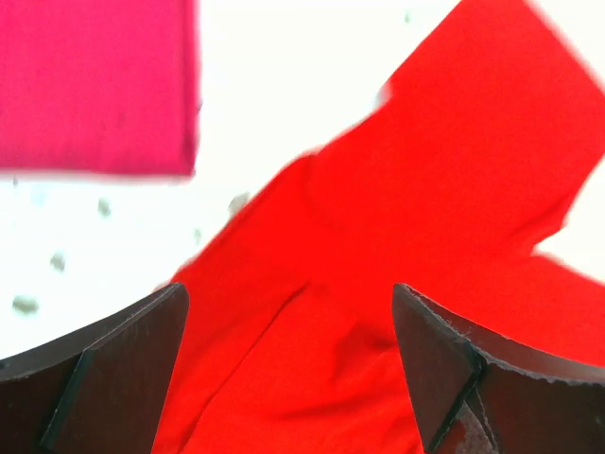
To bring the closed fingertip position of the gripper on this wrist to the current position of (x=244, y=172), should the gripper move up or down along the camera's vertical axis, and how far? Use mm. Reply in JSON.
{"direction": "up", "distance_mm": 65}

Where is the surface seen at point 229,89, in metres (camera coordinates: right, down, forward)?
(-0.055, -0.098, 0.256)

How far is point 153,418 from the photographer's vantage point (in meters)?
0.115

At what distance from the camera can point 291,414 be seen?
28.1cm

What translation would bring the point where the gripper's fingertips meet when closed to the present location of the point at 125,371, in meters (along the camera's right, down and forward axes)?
(-0.040, 0.013, -0.052)

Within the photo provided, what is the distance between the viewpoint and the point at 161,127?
228 millimetres

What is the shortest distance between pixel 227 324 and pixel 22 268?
0.148m

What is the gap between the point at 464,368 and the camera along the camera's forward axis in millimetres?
82

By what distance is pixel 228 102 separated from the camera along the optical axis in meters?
0.256

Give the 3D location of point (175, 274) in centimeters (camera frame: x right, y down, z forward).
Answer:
(-9.5, 3.2, 26.1)

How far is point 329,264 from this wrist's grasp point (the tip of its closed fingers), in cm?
12.6

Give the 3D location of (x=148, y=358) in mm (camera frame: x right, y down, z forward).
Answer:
(-48, 39, 111)

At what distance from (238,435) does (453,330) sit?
0.242 m

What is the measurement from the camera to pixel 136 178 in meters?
0.255

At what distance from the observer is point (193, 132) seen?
246 millimetres

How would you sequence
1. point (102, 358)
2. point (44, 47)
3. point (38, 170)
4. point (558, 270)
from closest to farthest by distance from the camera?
1. point (102, 358)
2. point (44, 47)
3. point (38, 170)
4. point (558, 270)

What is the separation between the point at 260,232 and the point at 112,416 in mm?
178

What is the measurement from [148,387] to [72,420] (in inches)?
1.47

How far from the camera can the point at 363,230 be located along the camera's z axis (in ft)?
0.885

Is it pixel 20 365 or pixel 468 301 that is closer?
pixel 20 365

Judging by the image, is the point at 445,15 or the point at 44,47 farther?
the point at 445,15

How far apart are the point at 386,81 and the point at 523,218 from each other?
0.490 ft

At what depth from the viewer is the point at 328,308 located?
0.923 ft

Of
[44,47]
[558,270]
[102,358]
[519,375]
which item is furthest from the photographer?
[558,270]

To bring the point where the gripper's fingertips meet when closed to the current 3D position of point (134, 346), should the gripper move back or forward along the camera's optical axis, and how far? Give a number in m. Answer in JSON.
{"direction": "back", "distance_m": 0.047}

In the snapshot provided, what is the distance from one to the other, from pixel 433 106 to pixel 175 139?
0.181m
